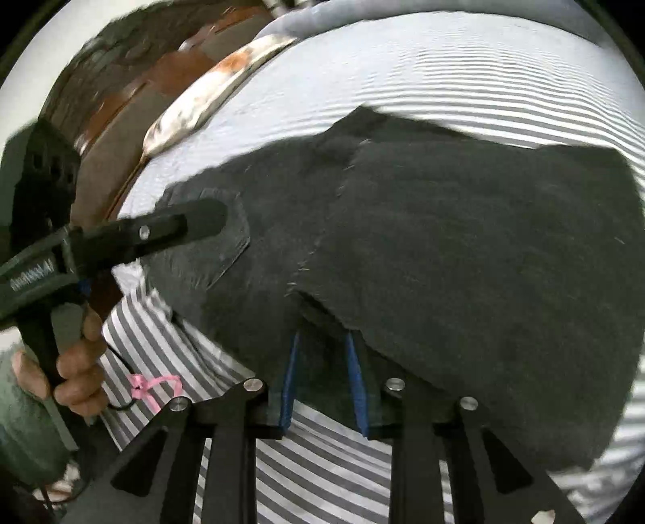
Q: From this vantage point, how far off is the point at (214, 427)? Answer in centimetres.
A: 6.2 cm
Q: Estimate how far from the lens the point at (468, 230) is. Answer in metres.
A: 0.150 m
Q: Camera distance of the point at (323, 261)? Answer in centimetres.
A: 18.9 cm
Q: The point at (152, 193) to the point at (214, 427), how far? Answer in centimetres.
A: 66.4 cm
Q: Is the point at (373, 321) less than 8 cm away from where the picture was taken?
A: no
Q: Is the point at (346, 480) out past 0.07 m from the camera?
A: yes
